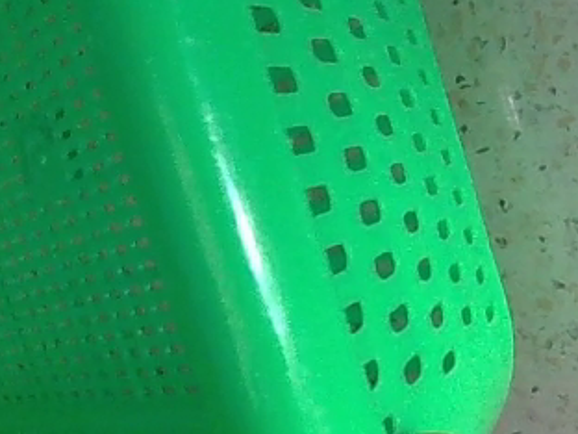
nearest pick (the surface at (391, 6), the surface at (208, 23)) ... the surface at (208, 23)
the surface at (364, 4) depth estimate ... 11 centimeters
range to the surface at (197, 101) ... 6 centimeters
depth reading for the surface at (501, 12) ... 14 centimeters
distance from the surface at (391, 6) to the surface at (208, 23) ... 7 centimeters
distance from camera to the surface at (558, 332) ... 15 centimeters
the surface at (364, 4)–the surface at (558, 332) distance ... 8 centimeters
